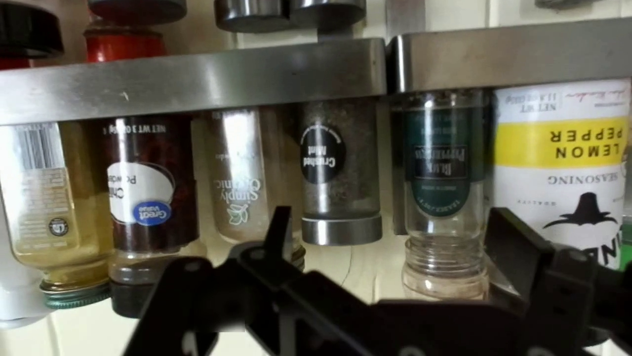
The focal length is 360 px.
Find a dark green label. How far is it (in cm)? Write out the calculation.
Position in the image: (444, 130)
Edges: (439, 109), (445, 216)
Size in pixels = √((445 − 439)² + (216 − 109)²) = 107 px
Actual size ≈ 5.6 cm
Depth = focal length × actual size / size in pixels = 360 × 5.6 / 107 = 18.8 cm
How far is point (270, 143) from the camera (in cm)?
18.9
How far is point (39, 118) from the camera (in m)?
0.167
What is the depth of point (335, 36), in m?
0.231
